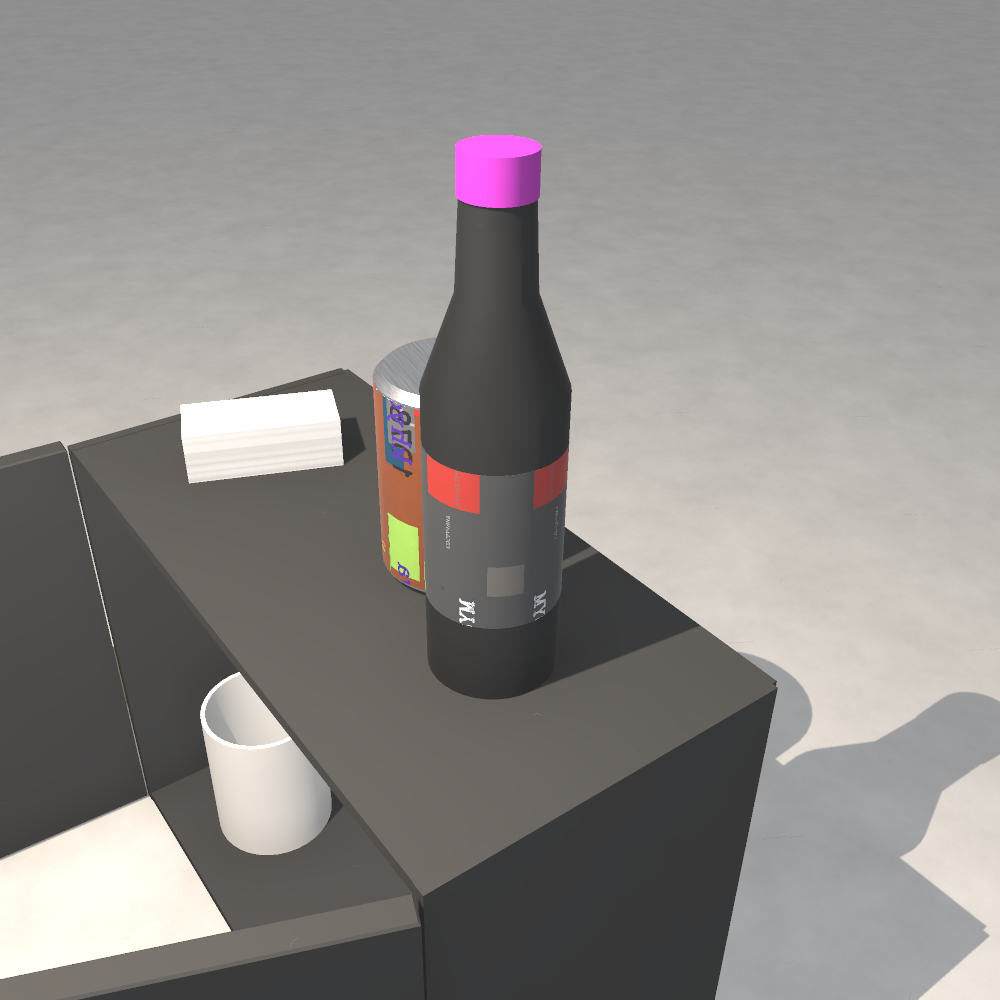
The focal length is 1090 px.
[request] Distance from camera: which is greater, the bottle seen at (494, 439) or the block seen at (261, 435)? Reply in plain English.
[reply] The block lies farther out.
[request] The mug seen at (261, 778) is less than 1 foot from camera, true? Reply YES or NO.
[reply] NO.
[request] i need the depth for the spot at (695, 522)
(in feet) Reply in plain English.
[reply] It's 3.7 feet away.
[request] Depth estimate for the spot at (758, 144), please. (in feet) Reply in plain English.
[reply] 7.9 feet.
[request] So how far away from us is the spot at (931, 31) in this picture (feet)? Reply in plain English.
[reply] The depth is 11.9 feet.
